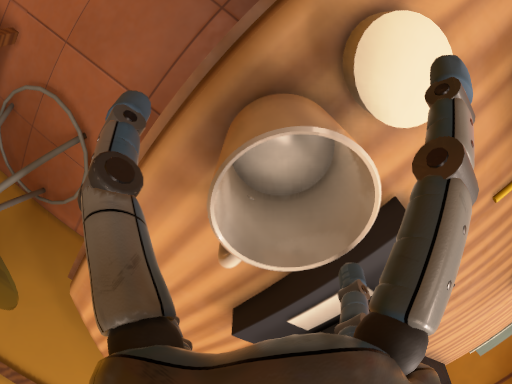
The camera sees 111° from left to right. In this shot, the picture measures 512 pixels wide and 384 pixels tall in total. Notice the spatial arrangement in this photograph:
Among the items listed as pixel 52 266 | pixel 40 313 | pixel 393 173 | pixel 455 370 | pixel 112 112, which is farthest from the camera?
pixel 455 370

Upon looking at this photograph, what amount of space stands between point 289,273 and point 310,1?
281 mm

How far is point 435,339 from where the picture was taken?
1.597 ft

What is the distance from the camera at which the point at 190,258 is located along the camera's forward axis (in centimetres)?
29.4

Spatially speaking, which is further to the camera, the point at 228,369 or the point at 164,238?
the point at 164,238

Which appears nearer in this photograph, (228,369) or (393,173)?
(228,369)

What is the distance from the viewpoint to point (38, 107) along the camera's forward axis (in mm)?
870

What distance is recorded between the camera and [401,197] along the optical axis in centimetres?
25.0

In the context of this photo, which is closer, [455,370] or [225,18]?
[225,18]

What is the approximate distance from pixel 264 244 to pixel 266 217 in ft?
0.103

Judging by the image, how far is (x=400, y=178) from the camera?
0.238 meters

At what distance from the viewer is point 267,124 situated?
0.428 feet

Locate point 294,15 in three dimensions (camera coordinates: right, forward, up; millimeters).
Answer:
(28, 165, 131)

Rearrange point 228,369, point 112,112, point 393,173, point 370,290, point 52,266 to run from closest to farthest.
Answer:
point 228,369
point 112,112
point 393,173
point 370,290
point 52,266

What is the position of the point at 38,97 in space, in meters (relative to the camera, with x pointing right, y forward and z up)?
(-0.965, 0.846, 0.419)

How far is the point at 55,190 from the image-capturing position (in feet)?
3.637

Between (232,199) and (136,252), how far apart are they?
5.68 inches

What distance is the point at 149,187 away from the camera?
242mm

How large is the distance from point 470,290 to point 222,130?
1.739 feet

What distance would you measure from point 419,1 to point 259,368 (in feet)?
0.824

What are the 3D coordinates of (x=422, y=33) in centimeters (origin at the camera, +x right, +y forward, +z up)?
(11.5, 13.5, 10.9)

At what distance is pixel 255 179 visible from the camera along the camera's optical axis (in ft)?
0.758

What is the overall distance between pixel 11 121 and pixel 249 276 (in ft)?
4.636
